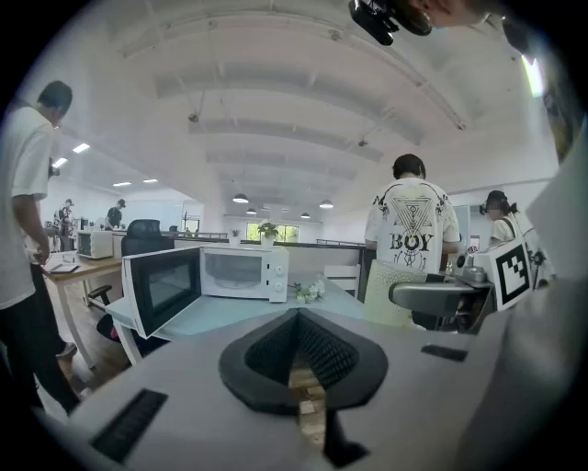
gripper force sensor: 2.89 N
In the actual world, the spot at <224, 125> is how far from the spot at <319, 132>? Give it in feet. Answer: about 7.6ft
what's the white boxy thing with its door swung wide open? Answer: a microwave
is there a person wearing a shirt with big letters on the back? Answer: yes, there is
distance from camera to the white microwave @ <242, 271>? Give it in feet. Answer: about 2.7ft
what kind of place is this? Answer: a large indoor workspace
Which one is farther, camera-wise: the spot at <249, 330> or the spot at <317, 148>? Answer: the spot at <317, 148>
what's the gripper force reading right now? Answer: 2.89 N
